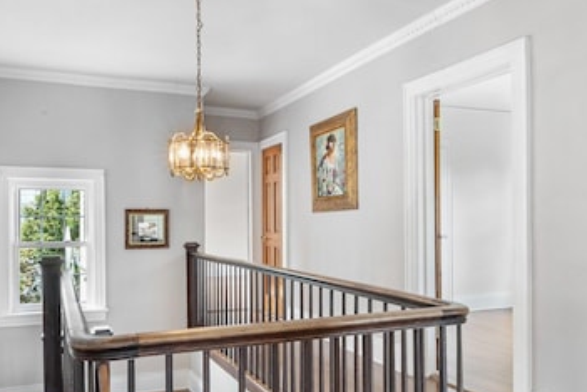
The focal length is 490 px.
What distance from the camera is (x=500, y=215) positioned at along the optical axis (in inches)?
271

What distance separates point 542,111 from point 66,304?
2675mm

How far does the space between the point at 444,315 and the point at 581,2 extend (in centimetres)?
189

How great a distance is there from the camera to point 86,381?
131 cm

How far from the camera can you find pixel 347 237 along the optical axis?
4.52 m

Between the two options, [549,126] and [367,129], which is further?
[367,129]

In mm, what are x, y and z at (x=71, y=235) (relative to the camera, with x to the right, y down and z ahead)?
(-2160, 382, 4461)

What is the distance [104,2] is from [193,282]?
2.71 m

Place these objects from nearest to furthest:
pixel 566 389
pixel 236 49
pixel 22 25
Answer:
1. pixel 566 389
2. pixel 22 25
3. pixel 236 49

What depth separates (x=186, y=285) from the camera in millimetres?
4905

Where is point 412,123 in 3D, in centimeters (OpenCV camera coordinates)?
(84, -53, 379)

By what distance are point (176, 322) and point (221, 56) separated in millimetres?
2652

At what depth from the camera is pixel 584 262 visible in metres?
2.74

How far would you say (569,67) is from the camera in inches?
111

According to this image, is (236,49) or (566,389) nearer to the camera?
(566,389)

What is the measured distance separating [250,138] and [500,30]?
348 centimetres

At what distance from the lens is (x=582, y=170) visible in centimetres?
277

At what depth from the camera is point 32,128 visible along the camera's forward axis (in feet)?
14.1

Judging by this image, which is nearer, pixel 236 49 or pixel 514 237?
pixel 514 237

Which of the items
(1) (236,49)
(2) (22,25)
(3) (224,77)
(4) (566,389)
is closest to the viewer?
(4) (566,389)

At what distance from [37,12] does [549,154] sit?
326 centimetres

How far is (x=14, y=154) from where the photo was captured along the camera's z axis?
166 inches

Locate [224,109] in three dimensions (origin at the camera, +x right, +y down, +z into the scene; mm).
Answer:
(-873, -1055, 5978)
